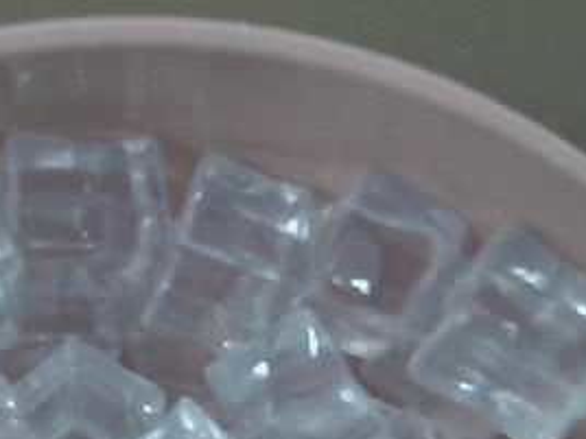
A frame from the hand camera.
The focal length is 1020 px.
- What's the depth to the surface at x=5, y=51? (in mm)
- 118mm from the camera.
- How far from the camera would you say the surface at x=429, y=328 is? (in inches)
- I'd say 6.4in.
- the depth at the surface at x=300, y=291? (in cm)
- 16.4cm, roughly.
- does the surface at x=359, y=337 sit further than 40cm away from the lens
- no
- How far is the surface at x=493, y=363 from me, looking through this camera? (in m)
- Approximately 0.157m.
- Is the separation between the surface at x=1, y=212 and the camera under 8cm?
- no
